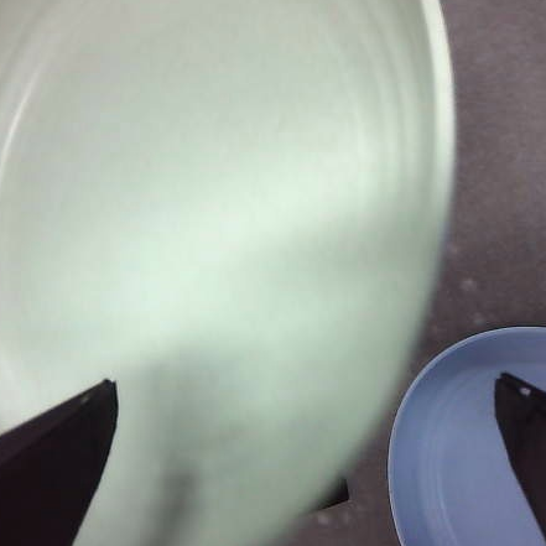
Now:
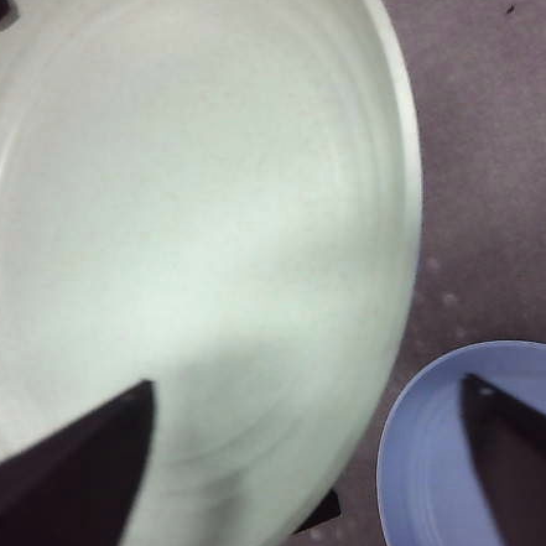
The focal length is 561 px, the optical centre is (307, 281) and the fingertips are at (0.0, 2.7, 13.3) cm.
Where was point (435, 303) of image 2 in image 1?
[453, 289]
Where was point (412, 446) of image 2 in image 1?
[425, 433]
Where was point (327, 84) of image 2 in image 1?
[356, 46]
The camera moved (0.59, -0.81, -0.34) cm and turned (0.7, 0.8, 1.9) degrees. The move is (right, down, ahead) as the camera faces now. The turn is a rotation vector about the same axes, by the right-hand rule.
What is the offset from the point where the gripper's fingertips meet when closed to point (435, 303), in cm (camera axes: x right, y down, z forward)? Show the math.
Same point in image 1: (453, 289)
Lens distortion: small
With the camera's turn undone = (453, 289) rotated by (-0.7, -0.8, -1.9) degrees = (445, 291)
Parallax in y = 291 - 303 = -12 px
Pixels from centre = 291 - 281 = 10 px
Depth = (focal length · move down - pixels from centre · move ahead) / parallax = (561 · (-0.81) - 10 · (-0.34)) / (-12) = (-454.41 - (-3.4)) / (-12) = -451.01 / (-12) = 37.6 cm
Right of the camera = (x - centre x) · depth / focal length = (435 - 307) · 37.6 / 561 = 8.6 cm
Down from the camera = (y - centre y) · depth / focal length = (303 - 281) · 37.6 / 561 = 1.5 cm
From the fingertips = (right, down, depth) - fingertips = (8.6, 1.5, 37.6) - (0.0, 2.7, 13.3) = (8.6, -1.2, 24.3) cm
Is that point where the fingertips would close? no
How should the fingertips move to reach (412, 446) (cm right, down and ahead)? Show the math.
Same point in image 1: (425, 433)
Lens distortion: small
With the camera's turn undone = (425, 433) rotated by (-0.7, -0.8, -1.9) degrees = (422, 436)
Parallax in x = 422 - 412 = 10 px
Pixels from centre = 422 - 307 = 115 px
Depth = (focal length · move right - pixels from centre · move ahead) / parallax = (561 · 0.59 - 115 · (-0.34)) / 10 = (330.99 - (-39.1)) / 10 = 370.09 / 10 = 37.0 cm
Right of the camera = (x - centre x) · depth / focal length = (412 - 307) · 37.0 / 561 = 6.9 cm
Down from the camera = (y - centre y) · depth / focal length = (446 - 281) · 37.0 / 561 = 10.9 cm
From the fingertips = (right, down, depth) - fingertips = (6.9, 10.9, 37.0) - (0.0, 2.7, 13.3) = (6.9, 8.2, 23.7) cm
Is that point where the fingertips would close? no
